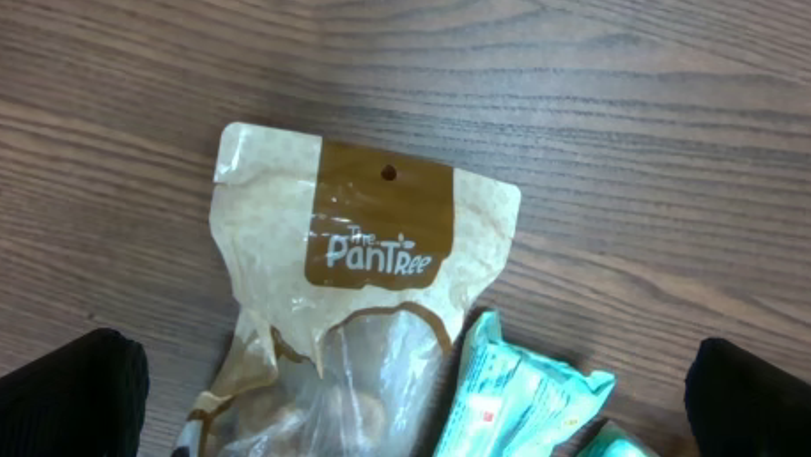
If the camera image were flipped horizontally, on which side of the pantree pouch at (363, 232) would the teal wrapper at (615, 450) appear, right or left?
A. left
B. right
A
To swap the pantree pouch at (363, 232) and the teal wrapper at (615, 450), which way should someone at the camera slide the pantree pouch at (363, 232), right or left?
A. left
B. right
B
